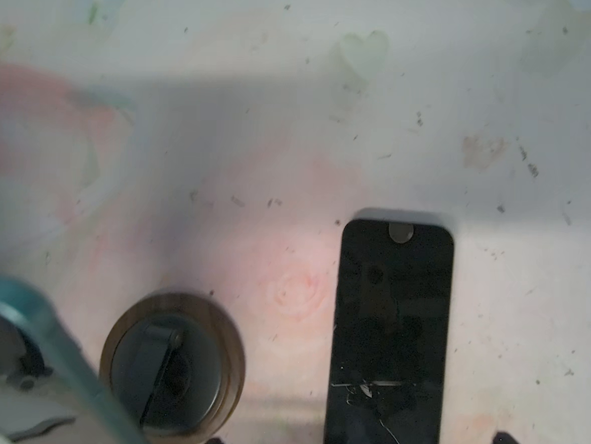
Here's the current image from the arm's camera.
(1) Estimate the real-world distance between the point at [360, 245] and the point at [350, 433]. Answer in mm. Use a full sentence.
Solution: The actual distance between the point at [360, 245] and the point at [350, 433] is close to 111 mm.
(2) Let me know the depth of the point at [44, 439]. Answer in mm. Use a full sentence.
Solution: By my estimate, the point at [44, 439] is 171 mm from the camera.
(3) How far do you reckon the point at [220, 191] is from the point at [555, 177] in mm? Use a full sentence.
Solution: The 3D distance between the point at [220, 191] and the point at [555, 177] comes to 226 mm.
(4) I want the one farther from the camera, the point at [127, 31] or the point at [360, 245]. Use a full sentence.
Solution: Of the point at [127, 31] and the point at [360, 245], the camera is farther from the point at [127, 31].
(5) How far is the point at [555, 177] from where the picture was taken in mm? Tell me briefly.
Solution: The point at [555, 177] is at a depth of 204 mm.
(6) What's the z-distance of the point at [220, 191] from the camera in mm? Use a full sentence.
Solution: From the viewpoint of this photo, the point at [220, 191] is 247 mm away.
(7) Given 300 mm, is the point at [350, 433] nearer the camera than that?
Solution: yes
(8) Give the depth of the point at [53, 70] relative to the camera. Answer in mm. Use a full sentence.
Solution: Looking through the camera, the point at [53, 70] is about 286 mm away.
